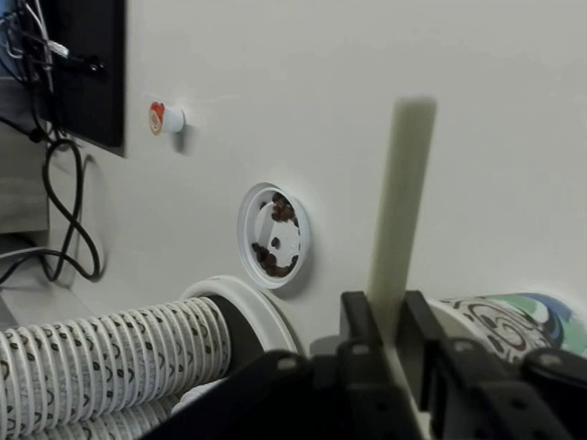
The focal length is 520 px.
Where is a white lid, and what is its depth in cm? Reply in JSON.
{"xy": [272, 231], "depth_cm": 49.1}
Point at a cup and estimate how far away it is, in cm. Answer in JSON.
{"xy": [520, 323], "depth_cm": 23.6}
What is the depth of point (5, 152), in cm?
97.7
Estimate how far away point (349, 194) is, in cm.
40.9
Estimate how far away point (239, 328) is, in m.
0.52
